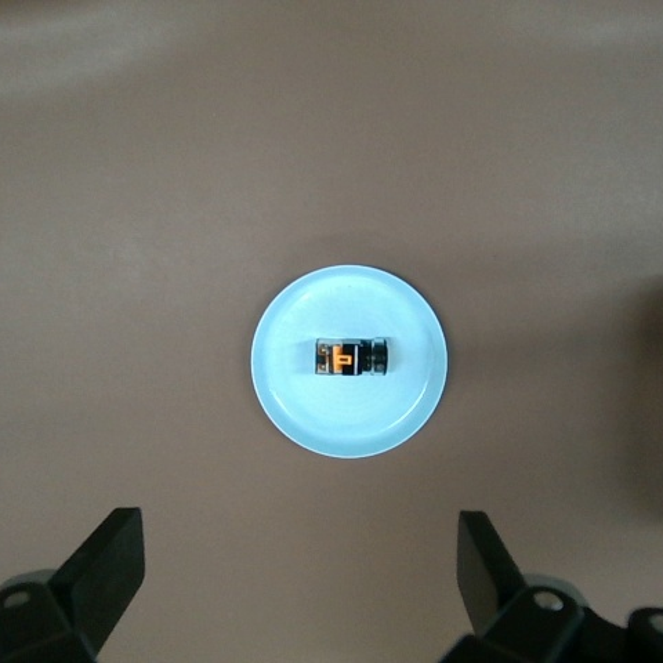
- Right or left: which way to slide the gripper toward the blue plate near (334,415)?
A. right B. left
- A
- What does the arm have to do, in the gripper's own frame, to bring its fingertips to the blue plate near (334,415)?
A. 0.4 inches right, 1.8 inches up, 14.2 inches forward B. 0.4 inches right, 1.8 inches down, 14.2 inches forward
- B
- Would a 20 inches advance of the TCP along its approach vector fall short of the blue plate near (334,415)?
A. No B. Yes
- A
